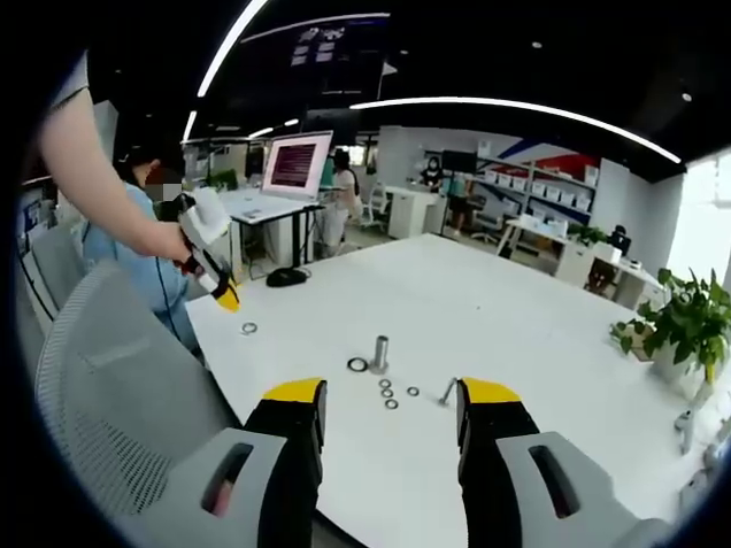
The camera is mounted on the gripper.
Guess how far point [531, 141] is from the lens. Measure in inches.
145.5 inches.
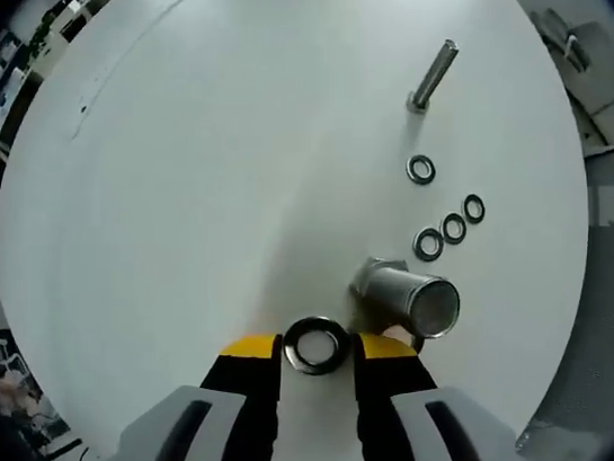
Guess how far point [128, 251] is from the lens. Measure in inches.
5.3 inches.
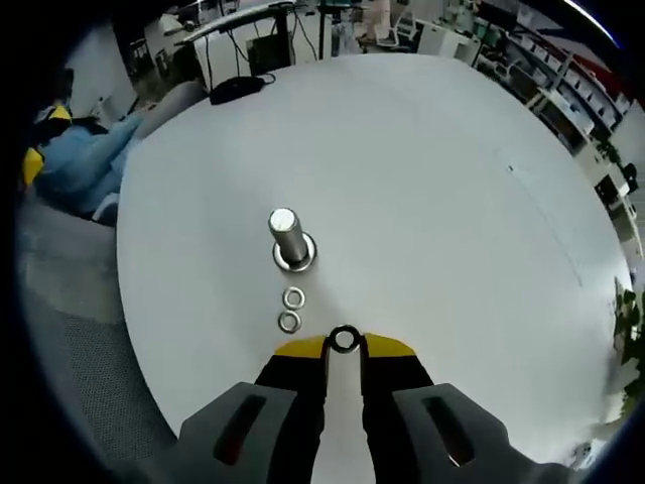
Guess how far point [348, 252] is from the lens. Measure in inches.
7.3 inches.
